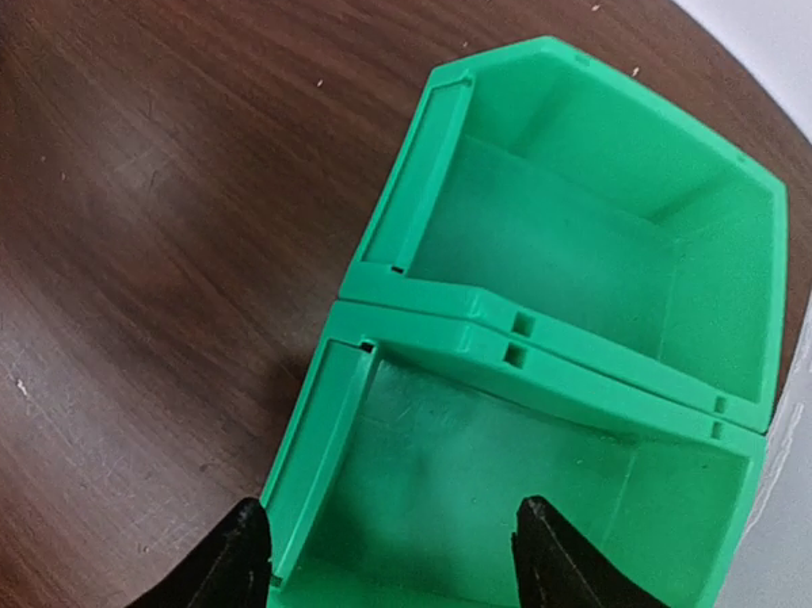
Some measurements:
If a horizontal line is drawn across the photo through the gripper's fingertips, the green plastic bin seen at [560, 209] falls above it.
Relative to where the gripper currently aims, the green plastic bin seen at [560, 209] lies 89 millimetres to the right and 31 millimetres up.
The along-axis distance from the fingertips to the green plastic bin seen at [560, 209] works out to 158 millimetres.
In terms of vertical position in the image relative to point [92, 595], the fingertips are further up.
